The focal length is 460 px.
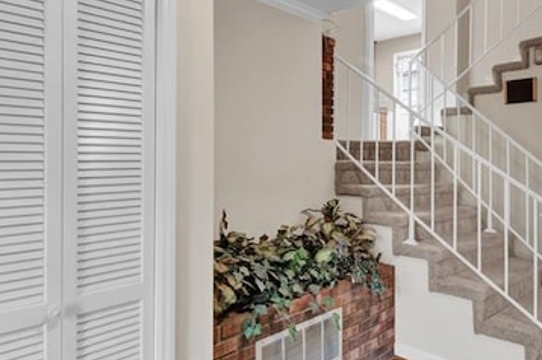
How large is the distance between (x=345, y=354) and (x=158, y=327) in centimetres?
144

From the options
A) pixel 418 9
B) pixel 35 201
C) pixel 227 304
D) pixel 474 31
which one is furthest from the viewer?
pixel 418 9

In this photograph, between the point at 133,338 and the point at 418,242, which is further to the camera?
the point at 418,242

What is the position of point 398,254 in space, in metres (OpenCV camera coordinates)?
(0.87, 0.50, 3.00)

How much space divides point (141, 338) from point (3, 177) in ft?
2.27

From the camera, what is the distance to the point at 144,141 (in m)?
1.64

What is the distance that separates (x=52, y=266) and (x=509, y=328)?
2.35m

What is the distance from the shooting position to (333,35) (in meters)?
4.28

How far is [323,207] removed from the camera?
3.40m

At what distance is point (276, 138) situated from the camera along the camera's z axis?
314cm

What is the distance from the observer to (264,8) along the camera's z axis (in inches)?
119

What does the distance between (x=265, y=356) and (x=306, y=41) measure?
7.12 feet

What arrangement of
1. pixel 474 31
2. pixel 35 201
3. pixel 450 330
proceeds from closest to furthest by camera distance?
1. pixel 35 201
2. pixel 450 330
3. pixel 474 31

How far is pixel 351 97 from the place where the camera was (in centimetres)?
459

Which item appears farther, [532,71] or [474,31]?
[474,31]

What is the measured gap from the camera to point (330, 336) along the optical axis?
265cm

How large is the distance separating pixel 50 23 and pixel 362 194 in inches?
93.0

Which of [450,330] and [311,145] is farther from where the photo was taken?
[311,145]

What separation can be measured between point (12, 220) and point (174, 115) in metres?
0.59

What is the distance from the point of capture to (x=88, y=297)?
1.55 meters

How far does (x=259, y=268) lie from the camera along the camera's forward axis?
235 cm

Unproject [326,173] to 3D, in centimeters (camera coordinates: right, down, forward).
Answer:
(44, -6, 351)

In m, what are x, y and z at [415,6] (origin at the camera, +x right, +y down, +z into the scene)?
(1.93, -2.31, 5.83)
